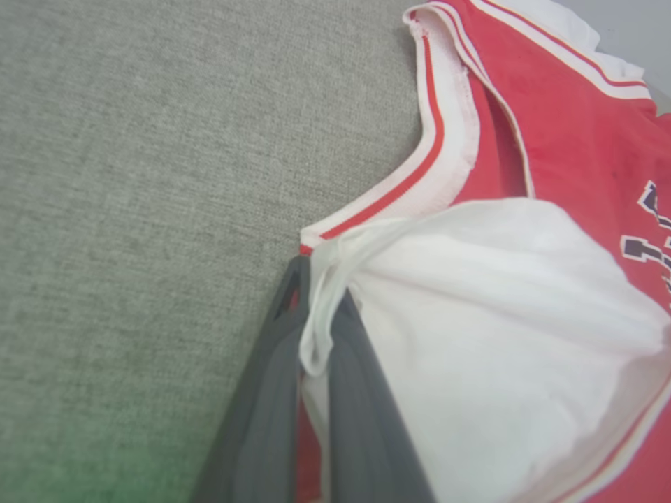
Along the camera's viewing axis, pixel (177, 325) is 9.2 centimeters out.
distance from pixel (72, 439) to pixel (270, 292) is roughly 5.9 centimeters
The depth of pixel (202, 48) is 12.3 centimeters.
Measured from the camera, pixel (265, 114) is 12.3 centimeters away.
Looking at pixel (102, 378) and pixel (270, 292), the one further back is pixel (270, 292).
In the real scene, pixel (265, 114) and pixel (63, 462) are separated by 11.6 centimeters, point to point.
